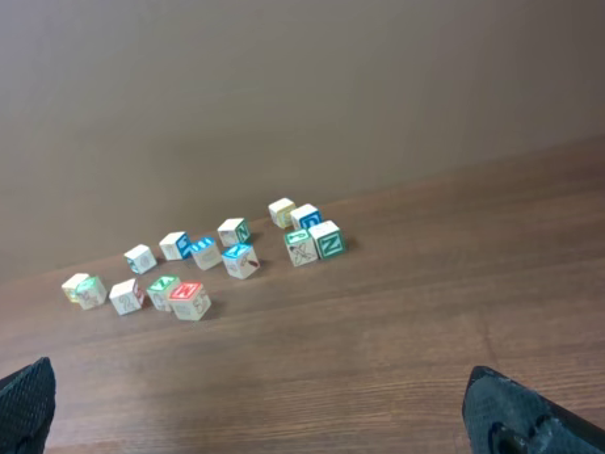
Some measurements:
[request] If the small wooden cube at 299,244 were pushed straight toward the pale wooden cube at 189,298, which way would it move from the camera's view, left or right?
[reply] left
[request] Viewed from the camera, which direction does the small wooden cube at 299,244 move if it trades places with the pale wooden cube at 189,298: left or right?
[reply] left
